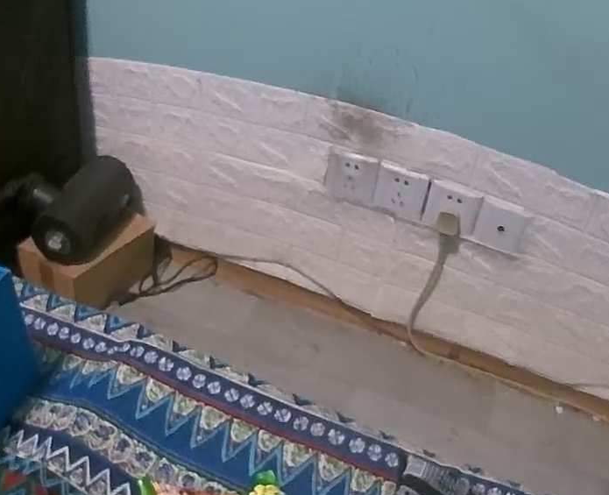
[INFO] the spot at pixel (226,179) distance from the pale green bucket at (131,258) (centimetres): pale green bucket not visible
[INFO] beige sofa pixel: no beige sofa in view
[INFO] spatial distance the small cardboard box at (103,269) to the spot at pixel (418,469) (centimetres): 78.2
